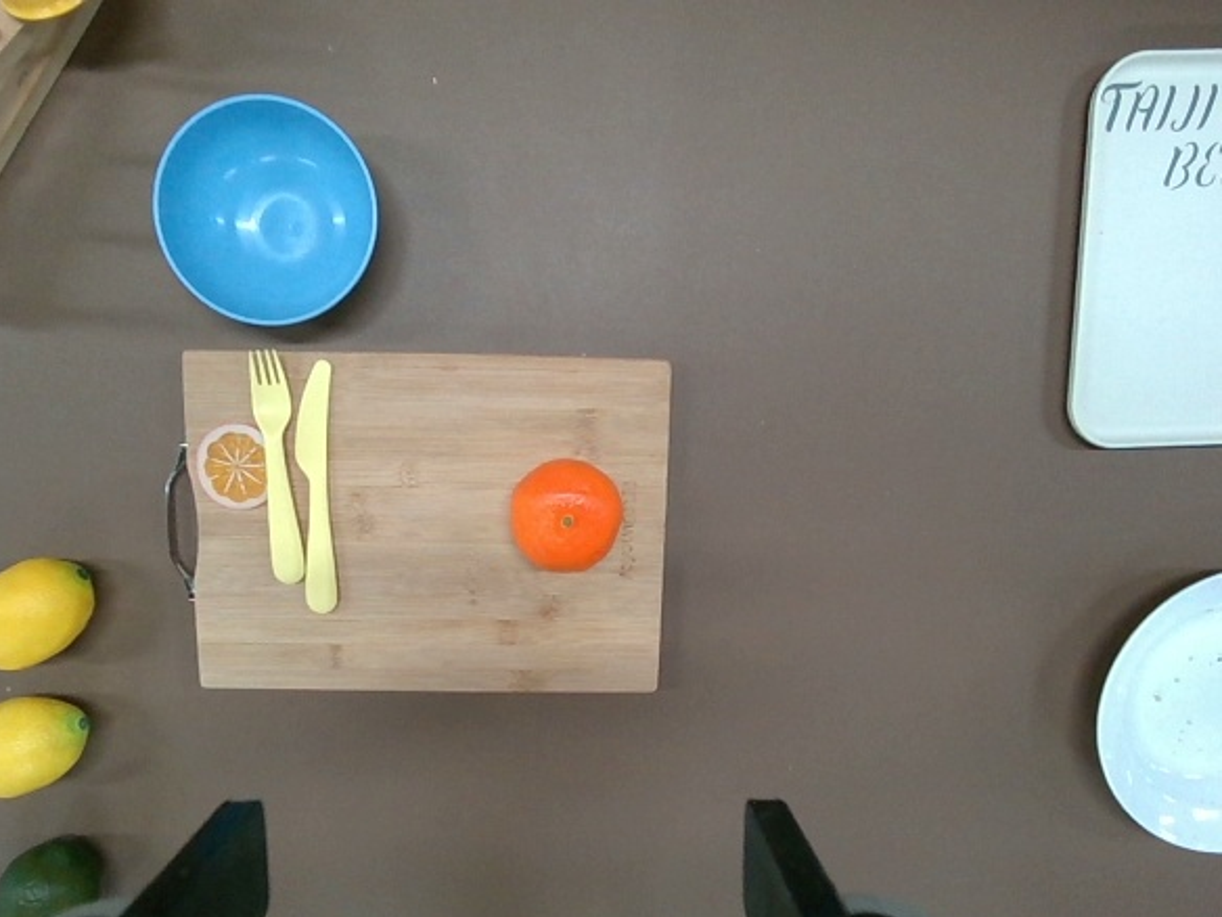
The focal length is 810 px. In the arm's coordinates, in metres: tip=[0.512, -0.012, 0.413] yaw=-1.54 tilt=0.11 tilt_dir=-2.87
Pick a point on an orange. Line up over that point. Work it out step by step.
Orange: at (563, 503)
Going straight down, the gripper lands at: (528, 502)
Gap right in the picture ≈ 0.022 m
Gap up in the picture ≈ 0.000 m
Picture right, in the arm's axes = (cos(yaw), sin(yaw)) = (cos(-1.54), sin(-1.54)) = (0.031, -1.000)
Picture up, in the arm's axes = (-sin(yaw), cos(yaw)) = (1.000, 0.031)
Move = gap right × picture right + gap up × picture up = 0.022 × (0.031, -1.000) + 0.000 × (1.000, 0.031) = (0.001, -0.022) m
Target = tip + move = (0.512, -0.012) + (0.001, -0.022) = (0.513, -0.034) m
Length of the move = √(0.001² + (-0.022)²) = 0.022 m
Lined up already (within 0.02 m)? 0.022 ≥ 0.02, so no
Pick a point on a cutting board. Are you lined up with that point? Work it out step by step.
Cutting board: at (434, 434)
Going straight down, the gripper lands at: (528, 502)
Gap right in the picture ≈ -0.064 m
Gap up in the picture ≈ 0.039 m
Picture right, in the arm's axes = (cos(yaw), sin(yaw)) = (cos(-1.54), sin(-1.54)) = (0.031, -1.000)
Picture up, in the arm's axes = (-sin(yaw), cos(yaw)) = (1.000, 0.031)
Move = gap right × picture right + gap up × picture up = -0.064 × (0.031, -1.000) + 0.039 × (1.000, 0.031) = (0.037, 0.065) m
Target = tip + move = (0.512, -0.012) + (0.037, 0.065) = (0.549, 0.053) m
Length of the move = √(0.037² + 0.065²) = 0.075 m
Lined up (within 0.02 m)? 0.075 ≥ 0.02, so no
